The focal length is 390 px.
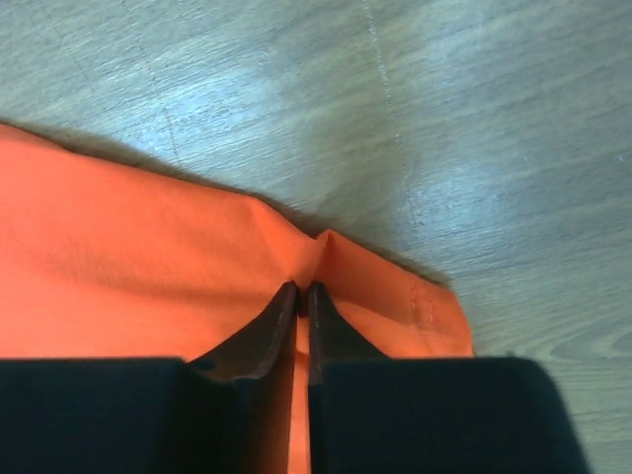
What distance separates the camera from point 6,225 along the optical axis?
0.146 metres

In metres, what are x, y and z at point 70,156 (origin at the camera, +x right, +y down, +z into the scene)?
(-0.086, -0.029, 0.133)

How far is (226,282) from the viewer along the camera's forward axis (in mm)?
146

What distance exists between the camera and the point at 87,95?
12.8 cm

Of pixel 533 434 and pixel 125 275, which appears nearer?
pixel 533 434

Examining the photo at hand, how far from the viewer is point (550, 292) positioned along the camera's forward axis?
0.141m

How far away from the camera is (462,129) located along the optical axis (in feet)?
0.390

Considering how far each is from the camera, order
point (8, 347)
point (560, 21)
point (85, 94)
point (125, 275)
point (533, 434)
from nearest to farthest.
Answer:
point (533, 434) < point (560, 21) < point (85, 94) < point (125, 275) < point (8, 347)

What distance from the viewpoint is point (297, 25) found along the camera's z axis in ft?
0.364

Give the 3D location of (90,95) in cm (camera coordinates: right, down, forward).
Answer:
(-7.6, -4.8, 12.8)

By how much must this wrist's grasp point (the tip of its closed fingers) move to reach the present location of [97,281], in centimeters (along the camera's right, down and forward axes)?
(-8.1, -0.3, 0.3)

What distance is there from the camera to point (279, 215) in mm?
137

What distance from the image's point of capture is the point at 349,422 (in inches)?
1.21

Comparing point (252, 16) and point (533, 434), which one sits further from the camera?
point (252, 16)

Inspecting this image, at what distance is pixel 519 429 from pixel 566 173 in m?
0.116

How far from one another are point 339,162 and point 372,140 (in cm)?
1.3

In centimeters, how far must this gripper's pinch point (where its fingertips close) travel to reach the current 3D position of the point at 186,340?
5.6

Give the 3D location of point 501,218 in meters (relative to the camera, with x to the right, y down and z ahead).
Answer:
(0.062, -0.007, 0.130)

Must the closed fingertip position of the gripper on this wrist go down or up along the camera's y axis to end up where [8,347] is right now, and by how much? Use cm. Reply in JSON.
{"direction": "down", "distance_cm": 2.9}

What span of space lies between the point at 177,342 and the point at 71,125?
0.092 m

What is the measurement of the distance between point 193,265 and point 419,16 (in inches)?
4.34

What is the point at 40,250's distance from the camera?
14.8 cm

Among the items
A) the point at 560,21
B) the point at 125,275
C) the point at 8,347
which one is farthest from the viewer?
the point at 8,347

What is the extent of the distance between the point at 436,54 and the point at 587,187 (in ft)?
0.211

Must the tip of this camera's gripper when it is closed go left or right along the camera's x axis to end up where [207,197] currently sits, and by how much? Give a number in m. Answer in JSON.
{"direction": "left", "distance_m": 0.033}

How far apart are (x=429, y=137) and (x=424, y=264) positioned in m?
0.046

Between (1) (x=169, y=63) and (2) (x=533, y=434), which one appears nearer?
(2) (x=533, y=434)
